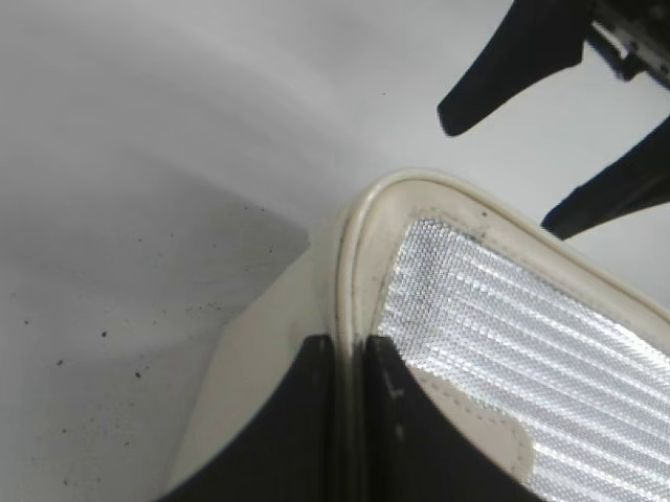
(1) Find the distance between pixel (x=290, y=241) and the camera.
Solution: Pixel (x=290, y=241) sits about 11.1in away.
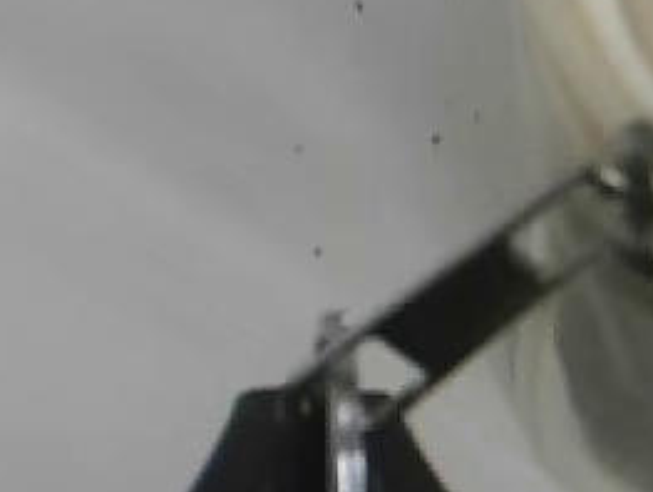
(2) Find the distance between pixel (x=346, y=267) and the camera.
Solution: Pixel (x=346, y=267) sits about 9.3in away.
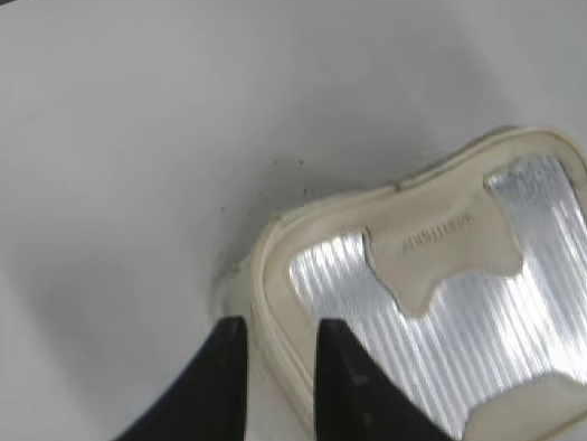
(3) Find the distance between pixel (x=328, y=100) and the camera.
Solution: Pixel (x=328, y=100) sits about 16.6in away.
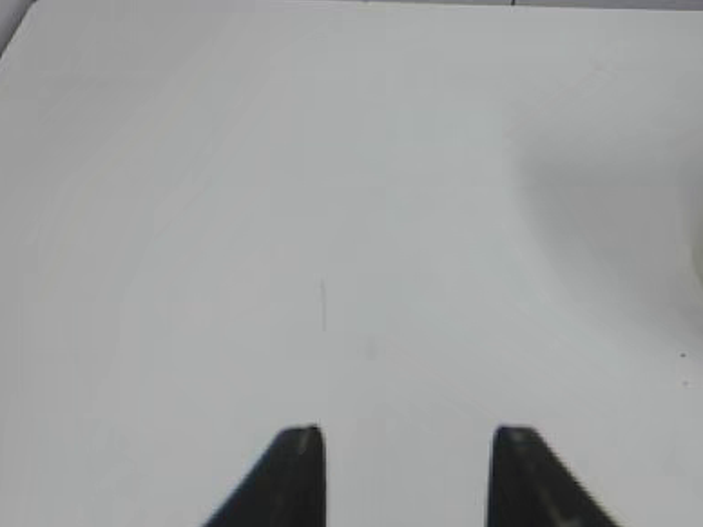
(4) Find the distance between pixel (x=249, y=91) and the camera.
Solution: Pixel (x=249, y=91) sits about 24.6in away.
